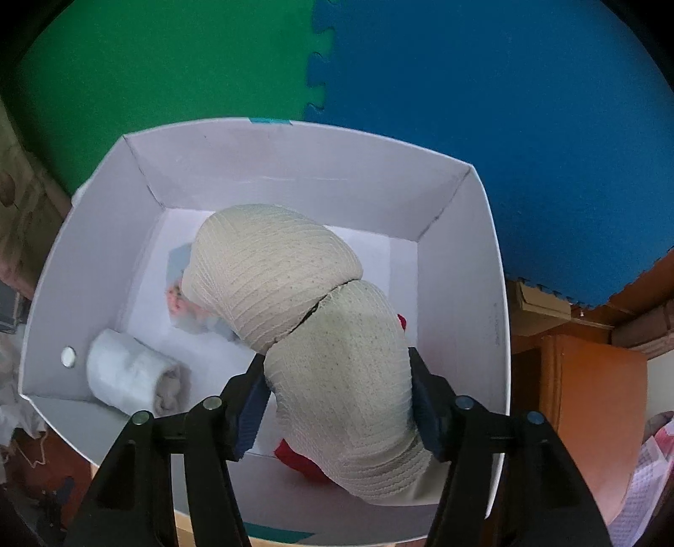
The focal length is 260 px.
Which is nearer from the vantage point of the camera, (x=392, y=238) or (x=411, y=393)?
(x=411, y=393)

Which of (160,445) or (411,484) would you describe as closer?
(160,445)

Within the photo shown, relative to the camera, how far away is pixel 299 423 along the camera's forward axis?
85mm

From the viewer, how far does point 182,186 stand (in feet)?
0.70

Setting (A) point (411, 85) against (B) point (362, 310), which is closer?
(B) point (362, 310)

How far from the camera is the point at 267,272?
0.291 feet

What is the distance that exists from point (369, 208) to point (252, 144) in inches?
4.62

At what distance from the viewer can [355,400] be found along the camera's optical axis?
0.08 meters

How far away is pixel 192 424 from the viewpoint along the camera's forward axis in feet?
0.20

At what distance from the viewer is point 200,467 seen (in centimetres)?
4.6

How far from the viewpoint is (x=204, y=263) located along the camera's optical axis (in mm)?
95

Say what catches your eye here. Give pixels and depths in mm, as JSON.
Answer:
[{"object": "white rolled cloth", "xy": [131, 379], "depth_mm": 136}, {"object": "white box", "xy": [274, 168], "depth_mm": 196}]

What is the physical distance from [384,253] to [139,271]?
0.819ft

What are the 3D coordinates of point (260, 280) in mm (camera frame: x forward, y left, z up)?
(88, 27, 1)

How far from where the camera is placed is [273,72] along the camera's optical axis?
0.784 ft

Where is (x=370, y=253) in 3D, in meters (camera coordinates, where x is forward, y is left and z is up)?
(0.241, -0.032, 0.028)

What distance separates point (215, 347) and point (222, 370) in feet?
0.07

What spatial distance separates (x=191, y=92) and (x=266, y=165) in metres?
0.23
